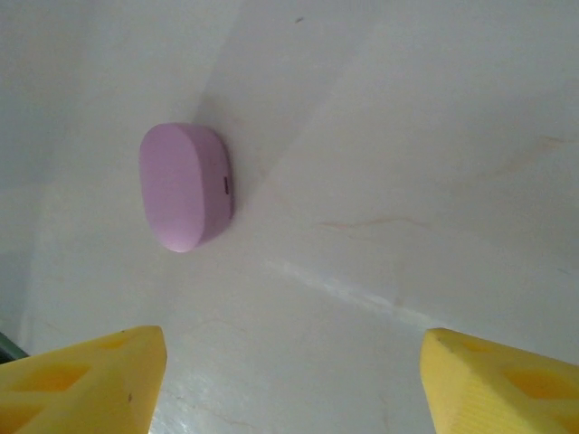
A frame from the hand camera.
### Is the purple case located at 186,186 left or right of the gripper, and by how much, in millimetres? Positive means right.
-48

